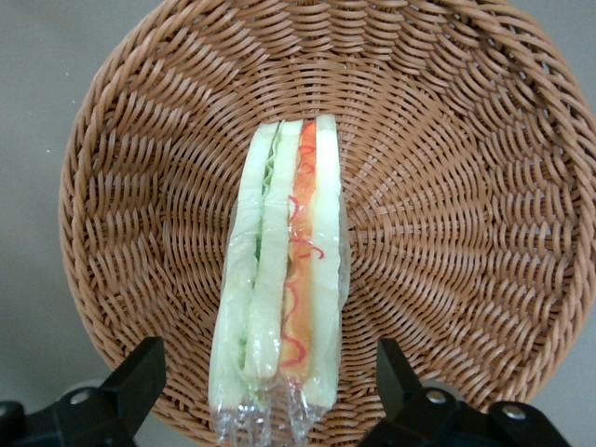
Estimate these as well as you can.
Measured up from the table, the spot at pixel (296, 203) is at 72 mm.
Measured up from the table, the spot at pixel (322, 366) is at 118 mm.
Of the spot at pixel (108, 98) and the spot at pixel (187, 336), the spot at pixel (187, 336) is lower.
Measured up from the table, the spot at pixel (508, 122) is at 32 mm.
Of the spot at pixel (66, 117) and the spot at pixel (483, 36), the spot at pixel (66, 117) is lower.
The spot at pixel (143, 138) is 28 mm above the table.
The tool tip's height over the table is 93 mm.
